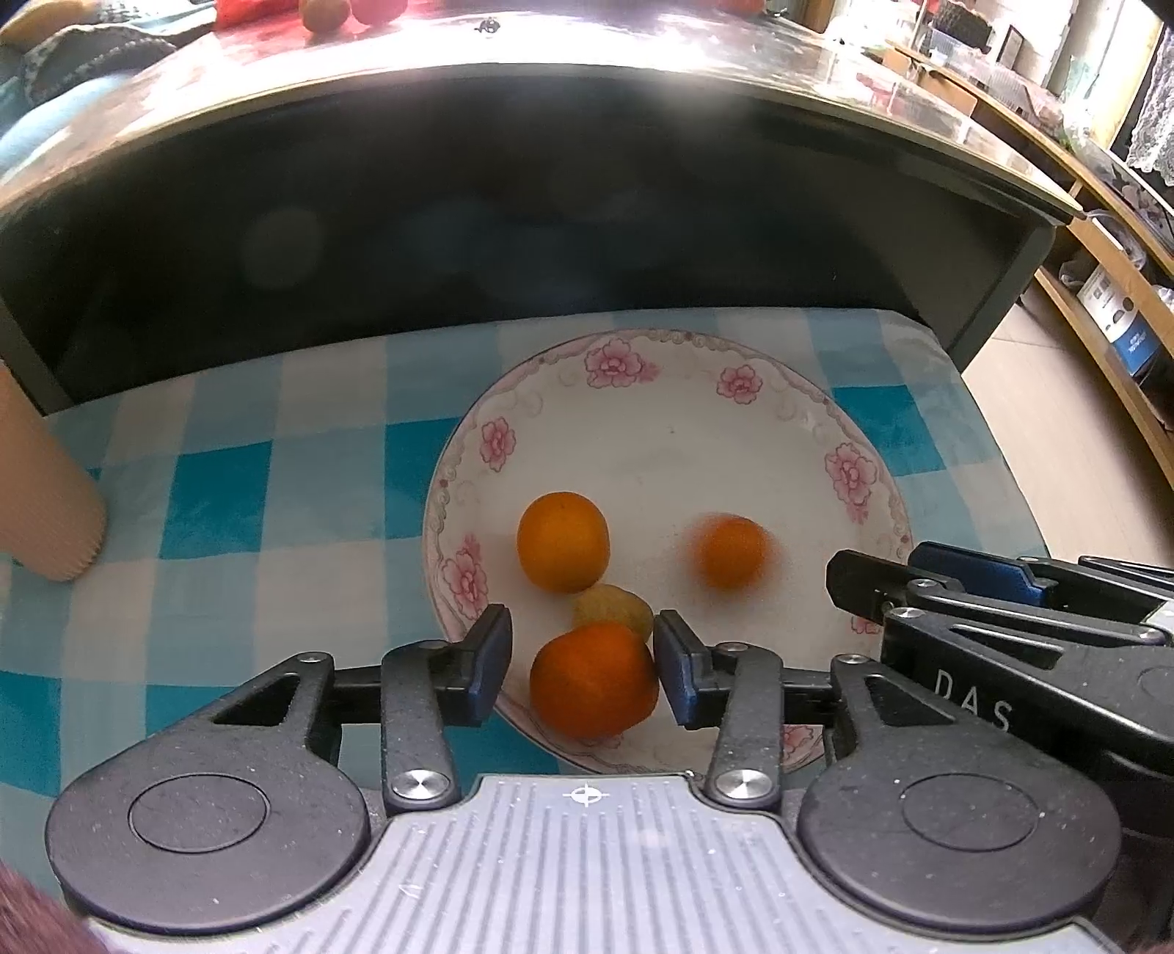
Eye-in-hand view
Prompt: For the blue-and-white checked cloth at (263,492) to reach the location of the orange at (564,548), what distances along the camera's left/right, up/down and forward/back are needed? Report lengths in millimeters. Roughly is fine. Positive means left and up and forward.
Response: -136, -19, -33

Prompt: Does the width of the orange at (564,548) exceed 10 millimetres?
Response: Yes

